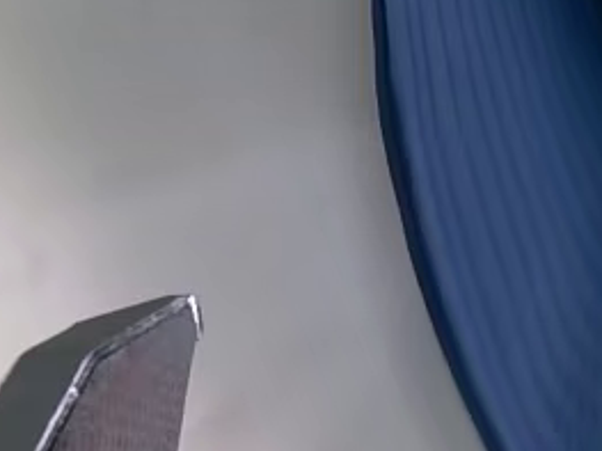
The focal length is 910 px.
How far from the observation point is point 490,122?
16.6cm

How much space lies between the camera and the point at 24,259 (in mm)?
151

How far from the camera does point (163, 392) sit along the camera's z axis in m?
0.093

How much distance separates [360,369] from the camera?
6.35 inches

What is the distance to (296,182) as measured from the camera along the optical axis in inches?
6.58

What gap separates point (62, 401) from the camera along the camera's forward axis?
0.237ft

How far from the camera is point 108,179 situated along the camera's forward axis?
159 millimetres

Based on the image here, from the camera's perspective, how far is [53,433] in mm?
69

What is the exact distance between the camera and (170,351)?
0.096 metres
